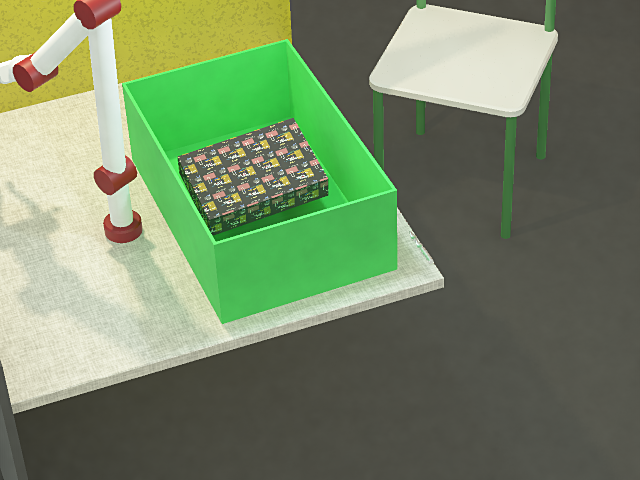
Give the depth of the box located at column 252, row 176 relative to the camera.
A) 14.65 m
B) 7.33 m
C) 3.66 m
C) 3.66 m
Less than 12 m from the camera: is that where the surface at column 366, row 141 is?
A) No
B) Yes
B) Yes
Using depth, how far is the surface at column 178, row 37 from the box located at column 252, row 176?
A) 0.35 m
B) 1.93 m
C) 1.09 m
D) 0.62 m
D) 0.62 m
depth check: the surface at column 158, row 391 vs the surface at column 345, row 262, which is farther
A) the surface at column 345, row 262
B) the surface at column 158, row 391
B) the surface at column 158, row 391
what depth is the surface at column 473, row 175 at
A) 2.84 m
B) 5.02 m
B) 5.02 m
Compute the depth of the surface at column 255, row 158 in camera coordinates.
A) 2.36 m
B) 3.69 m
B) 3.69 m
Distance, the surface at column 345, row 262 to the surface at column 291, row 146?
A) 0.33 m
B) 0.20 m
A) 0.33 m
